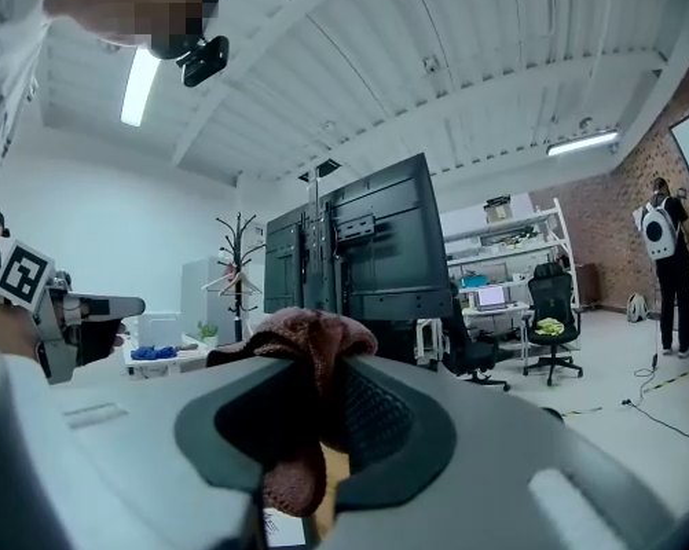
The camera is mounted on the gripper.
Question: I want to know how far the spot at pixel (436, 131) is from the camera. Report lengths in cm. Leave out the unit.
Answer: 199.4

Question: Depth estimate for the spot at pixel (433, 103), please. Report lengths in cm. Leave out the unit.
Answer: 157.1

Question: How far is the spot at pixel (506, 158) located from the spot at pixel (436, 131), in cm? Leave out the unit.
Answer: 139.7

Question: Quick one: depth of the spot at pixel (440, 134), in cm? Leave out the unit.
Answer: 204.8

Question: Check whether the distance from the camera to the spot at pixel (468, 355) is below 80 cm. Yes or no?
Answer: No.

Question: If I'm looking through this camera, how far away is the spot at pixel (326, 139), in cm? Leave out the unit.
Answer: 211.2

